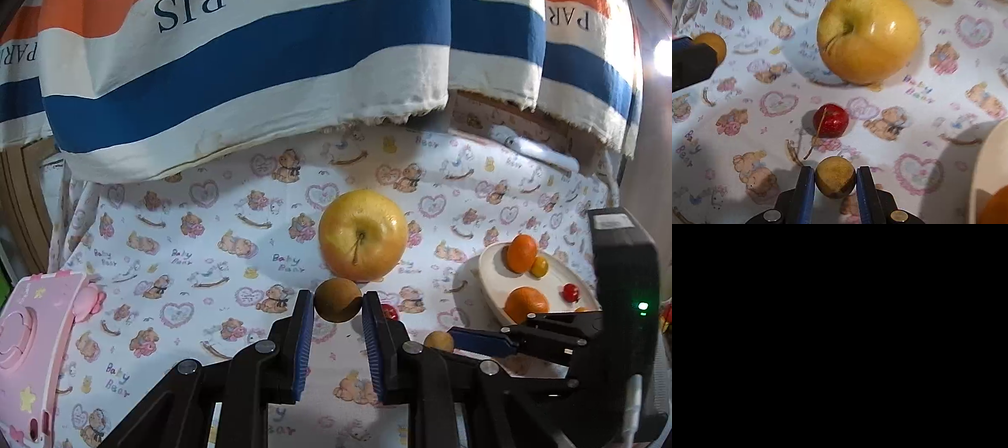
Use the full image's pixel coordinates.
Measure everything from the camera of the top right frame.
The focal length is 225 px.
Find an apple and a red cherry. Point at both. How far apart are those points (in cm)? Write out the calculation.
Apple: at (868, 34), depth ≈ 16.1 cm
Red cherry: at (830, 120), depth ≈ 15.9 cm
Offset in the image plane ≈ 7.1 cm
Depth offset = 16.1 - 15.9 = 0.2 cm
Straight-line distance = sqrt(offset in the image plane^2 + depth offset^2) = sqrt(7.1^2 + 0.2^2) = 7.1 cm
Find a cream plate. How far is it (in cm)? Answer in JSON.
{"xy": [1000, 157], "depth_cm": 13.5}
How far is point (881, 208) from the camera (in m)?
0.085
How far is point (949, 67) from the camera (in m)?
0.203
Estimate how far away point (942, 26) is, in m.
0.186
